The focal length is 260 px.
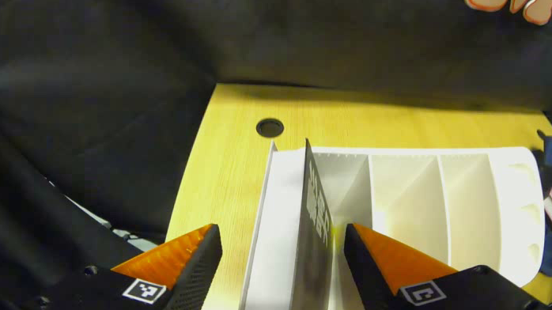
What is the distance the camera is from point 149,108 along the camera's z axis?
0.47m

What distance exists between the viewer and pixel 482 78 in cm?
41.1

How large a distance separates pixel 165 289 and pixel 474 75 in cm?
62.8

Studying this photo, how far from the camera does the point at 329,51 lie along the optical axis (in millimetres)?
397

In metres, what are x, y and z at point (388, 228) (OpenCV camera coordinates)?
(0.174, 0.138, 0.359)

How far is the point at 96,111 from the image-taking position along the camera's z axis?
0.38 meters

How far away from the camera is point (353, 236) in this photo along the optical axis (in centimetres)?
14.0

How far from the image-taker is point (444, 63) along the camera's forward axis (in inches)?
15.11

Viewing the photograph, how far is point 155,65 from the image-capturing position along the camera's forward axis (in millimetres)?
409

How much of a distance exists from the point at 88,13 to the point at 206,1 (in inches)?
7.57

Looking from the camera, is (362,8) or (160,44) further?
(160,44)

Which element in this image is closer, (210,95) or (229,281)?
(229,281)

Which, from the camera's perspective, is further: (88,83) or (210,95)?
(210,95)

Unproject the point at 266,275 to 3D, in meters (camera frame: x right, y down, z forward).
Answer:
(-0.006, 0.078, 0.128)

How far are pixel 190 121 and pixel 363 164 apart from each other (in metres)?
0.46

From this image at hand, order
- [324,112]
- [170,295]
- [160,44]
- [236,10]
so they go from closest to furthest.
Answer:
[170,295] < [236,10] < [160,44] < [324,112]

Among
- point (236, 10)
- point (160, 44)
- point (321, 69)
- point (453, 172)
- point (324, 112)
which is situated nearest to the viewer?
point (453, 172)

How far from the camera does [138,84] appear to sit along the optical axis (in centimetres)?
41.3

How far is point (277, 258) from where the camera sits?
5.30 inches

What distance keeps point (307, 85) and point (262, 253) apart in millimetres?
468

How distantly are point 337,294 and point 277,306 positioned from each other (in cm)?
24.0

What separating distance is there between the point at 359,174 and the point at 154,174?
51.5 cm

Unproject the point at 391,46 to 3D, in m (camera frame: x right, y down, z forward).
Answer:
(0.197, -0.205, 0.361)
